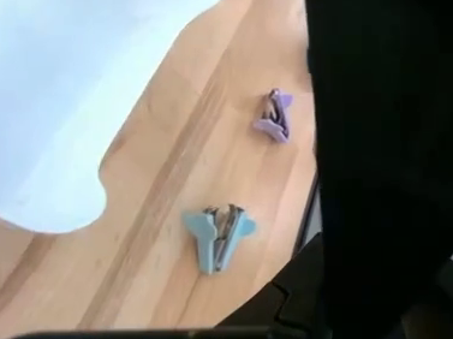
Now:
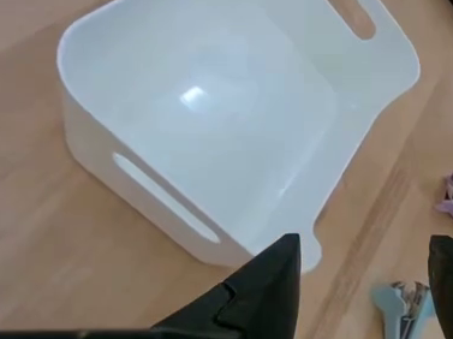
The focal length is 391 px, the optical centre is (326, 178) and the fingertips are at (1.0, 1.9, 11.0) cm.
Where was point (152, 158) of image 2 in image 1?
out of view
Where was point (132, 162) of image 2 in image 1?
out of view
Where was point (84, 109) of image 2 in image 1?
out of view
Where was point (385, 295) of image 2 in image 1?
[196, 221]
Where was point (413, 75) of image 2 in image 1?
out of view
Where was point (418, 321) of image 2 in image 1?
[232, 241]
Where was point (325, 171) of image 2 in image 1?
[113, 102]
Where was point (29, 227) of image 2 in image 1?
out of view
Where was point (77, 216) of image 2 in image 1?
out of view
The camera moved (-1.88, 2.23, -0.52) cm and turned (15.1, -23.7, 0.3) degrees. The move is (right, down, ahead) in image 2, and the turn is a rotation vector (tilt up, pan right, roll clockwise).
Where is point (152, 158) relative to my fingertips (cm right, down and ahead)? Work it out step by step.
Same point in image 1: out of view, so can't triangulate
Depth by eye ≈ 22.5 cm
Right of the camera = (x - centre x) × depth / focal length = (152 - 326) × 22.5 / 391 = -10.0 cm
Down from the camera = (y - centre y) × depth / focal length = (158 - 178) × 22.5 / 391 = -1.2 cm
From the fingertips = (right, down, depth) - fingertips = (-10.0, -1.2, 22.5) - (1.0, 1.9, 11.0) = (-11.0, -3.1, 11.5) cm
If I closed now, would that point be between the fingertips? no
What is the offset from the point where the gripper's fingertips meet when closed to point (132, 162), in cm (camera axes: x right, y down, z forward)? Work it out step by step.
Same point in image 1: out of view, so can't triangulate
Depth by eye ≈ 15.2 cm
Right of the camera = (x - centre x) × depth / focal length = (132 - 326) × 15.2 / 391 = -7.5 cm
Down from the camera = (y - centre y) × depth / focal length = (162 - 178) × 15.2 / 391 = -0.6 cm
From the fingertips = (right, down, depth) - fingertips = (-7.5, -0.6, 15.2) - (1.0, 1.9, 11.0) = (-8.5, -2.5, 4.2) cm
If I closed now, would that point be between the fingertips? no
